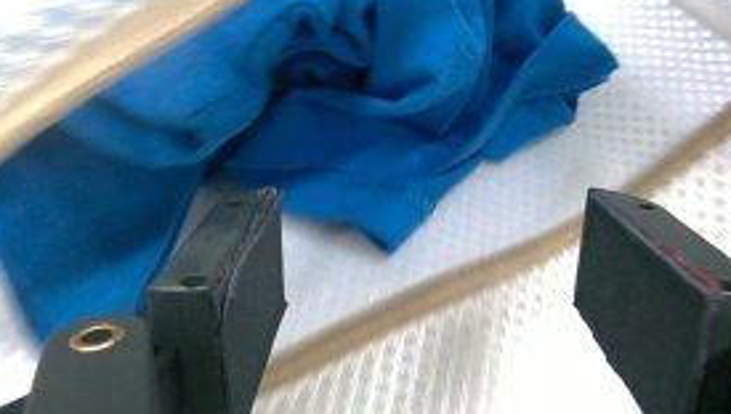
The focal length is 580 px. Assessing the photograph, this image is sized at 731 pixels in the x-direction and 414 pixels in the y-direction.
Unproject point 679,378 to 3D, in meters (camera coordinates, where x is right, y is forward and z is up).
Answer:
(0.043, 0.077, -0.023)

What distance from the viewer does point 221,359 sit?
0.069m

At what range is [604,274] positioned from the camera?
9.6 cm

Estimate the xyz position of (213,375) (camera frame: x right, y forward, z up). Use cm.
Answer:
(-1.8, 6.9, -2.0)

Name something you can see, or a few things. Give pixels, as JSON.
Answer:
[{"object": "crumpled blue cloth", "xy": [346, 86]}]

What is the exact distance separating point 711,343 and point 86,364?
0.243 feet

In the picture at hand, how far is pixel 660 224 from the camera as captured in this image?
9.1cm

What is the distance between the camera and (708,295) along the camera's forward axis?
2.84 inches

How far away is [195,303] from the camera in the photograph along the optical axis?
6.6 cm

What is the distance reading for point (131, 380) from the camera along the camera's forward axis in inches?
2.24

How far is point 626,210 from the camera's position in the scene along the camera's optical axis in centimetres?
9.5

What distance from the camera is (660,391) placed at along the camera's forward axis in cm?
8.1
